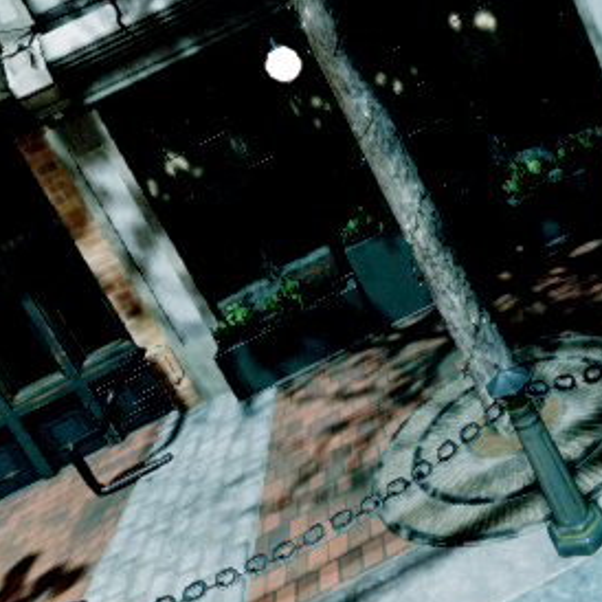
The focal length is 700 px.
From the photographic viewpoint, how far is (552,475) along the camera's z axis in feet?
9.85

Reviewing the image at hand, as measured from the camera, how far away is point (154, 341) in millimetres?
7384

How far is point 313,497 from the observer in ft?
15.6

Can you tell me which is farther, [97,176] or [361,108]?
[97,176]

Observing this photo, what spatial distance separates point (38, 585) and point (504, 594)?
12.8 ft

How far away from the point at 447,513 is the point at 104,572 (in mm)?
2679

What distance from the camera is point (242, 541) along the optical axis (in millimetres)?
4706

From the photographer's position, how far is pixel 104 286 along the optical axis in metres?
7.23

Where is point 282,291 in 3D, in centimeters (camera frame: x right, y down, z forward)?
(-13, -13, 702)

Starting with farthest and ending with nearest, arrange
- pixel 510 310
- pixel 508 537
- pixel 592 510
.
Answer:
pixel 510 310 → pixel 508 537 → pixel 592 510

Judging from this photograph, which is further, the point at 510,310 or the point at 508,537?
the point at 510,310

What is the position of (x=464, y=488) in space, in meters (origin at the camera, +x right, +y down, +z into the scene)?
(0.91, 1.00, 3.88)

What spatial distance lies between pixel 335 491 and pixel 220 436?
2000 millimetres

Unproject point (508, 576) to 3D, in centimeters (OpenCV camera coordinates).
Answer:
(94, 120, 318)

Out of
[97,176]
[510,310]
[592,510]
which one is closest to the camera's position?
[592,510]

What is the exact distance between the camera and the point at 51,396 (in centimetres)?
771

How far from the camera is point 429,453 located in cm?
438

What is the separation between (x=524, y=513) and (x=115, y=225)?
492 centimetres

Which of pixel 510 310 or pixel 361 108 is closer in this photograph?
pixel 361 108

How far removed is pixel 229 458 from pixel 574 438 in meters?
3.03

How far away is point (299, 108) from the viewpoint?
22.3ft

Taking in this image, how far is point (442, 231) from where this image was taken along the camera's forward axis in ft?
12.4

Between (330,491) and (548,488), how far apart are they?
75.2 inches
